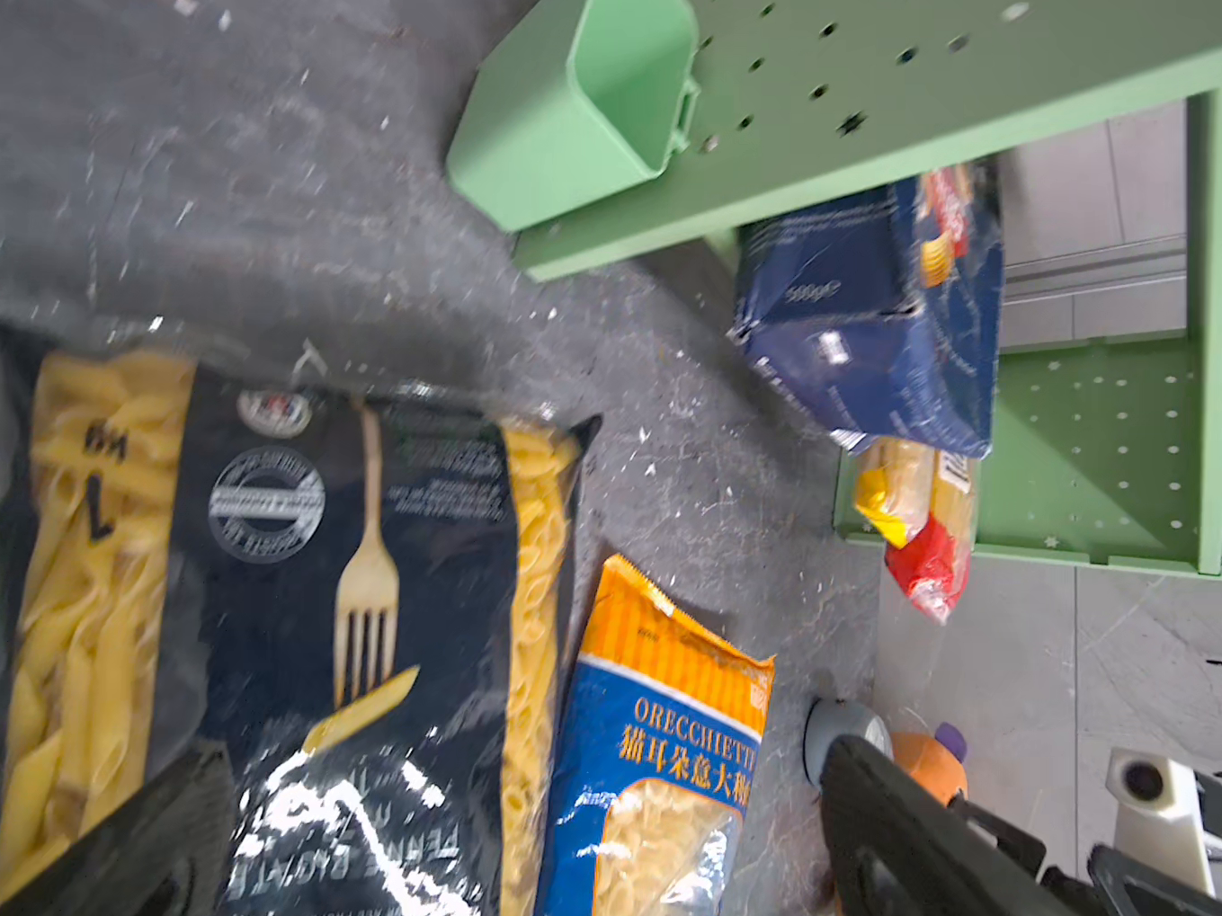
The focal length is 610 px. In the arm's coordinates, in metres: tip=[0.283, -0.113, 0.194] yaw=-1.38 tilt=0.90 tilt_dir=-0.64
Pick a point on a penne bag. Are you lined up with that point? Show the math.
Penne bag: pixel (289, 568)
Spot straight below the gripper: (269, 657)
Error right in the image ≈ 0.004 m
Error up in the image ≈ 0.023 m
Image right, in the arm's axes = (cos(yaw), sin(yaw)) = (cos(-1.38), sin(-1.38)) = (0.190, -0.982)
Image up, in the arm's axes = (-sin(yaw), cos(yaw)) = (0.982, 0.190)
Move = error right · image right + error up · image up = 0.004 · (0.190, -0.982) + 0.023 · (0.982, 0.190) = (0.023, 0.000) m
Goal = tip + move = (0.283, -0.113) + (0.023, 0.000) = (0.306, -0.113) m
Distance to move = √(0.023² + 0.000²) = 0.023 m
Lined up (within 0.02 m)? 0.023 ≥ 0.02, so no
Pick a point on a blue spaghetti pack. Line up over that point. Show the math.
Blue spaghetti pack: pixel (672, 696)
Spot straight below the gripper: (269, 657)
Error right in the image ≈ 0.259 m
Error up in the image ≈ -0.072 m
Image right, in the arm's axes = (cos(yaw), sin(yaw)) = (cos(-1.38), sin(-1.38)) = (0.190, -0.982)
Image up, in the arm's axes = (-sin(yaw), cos(yaw)) = (0.982, 0.190)
Move = error right · image right + error up · image up = 0.259 · (0.190, -0.982) + (-0.072) · (0.982, 0.190) = (-0.021, -0.268) m
Goal = tip + move = (0.283, -0.113) + (-0.021, -0.268) = (0.262, -0.381) m
Distance to move = √((-0.021)² + (-0.268)²) = 0.269 m
Lined up already (within 0.02 m)? 0.269 ≥ 0.02, so no
